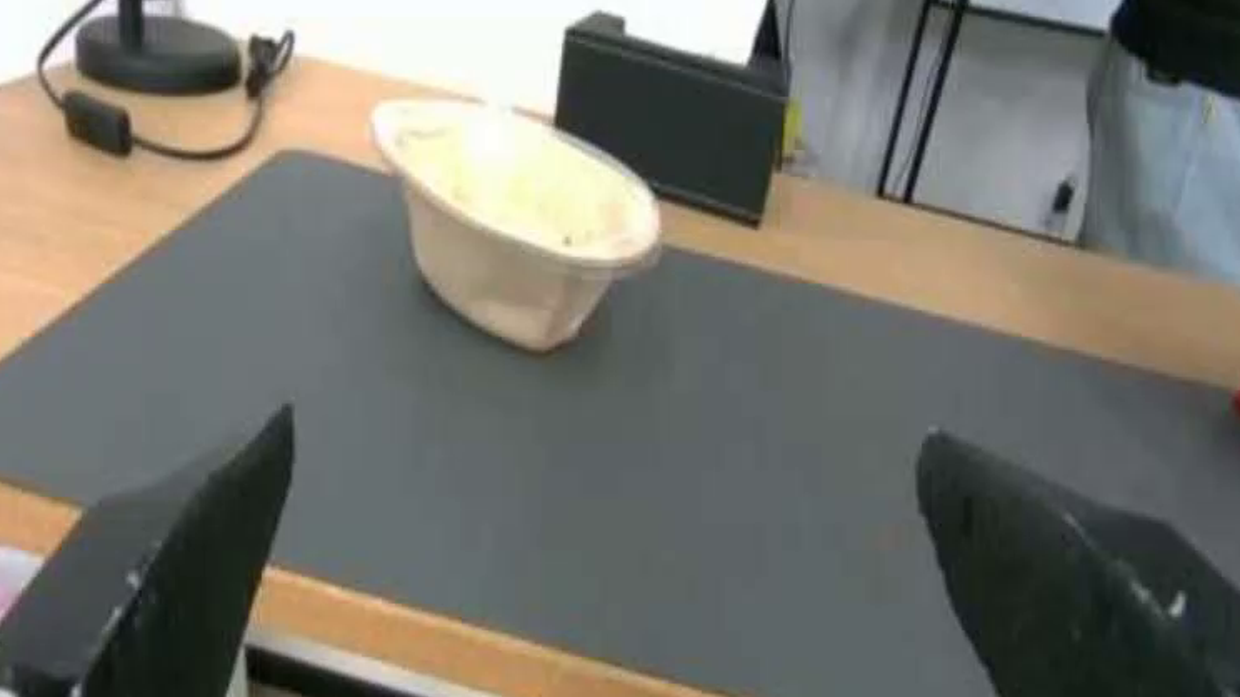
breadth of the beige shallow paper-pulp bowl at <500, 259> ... 14.3cm
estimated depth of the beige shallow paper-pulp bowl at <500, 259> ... 44.4cm
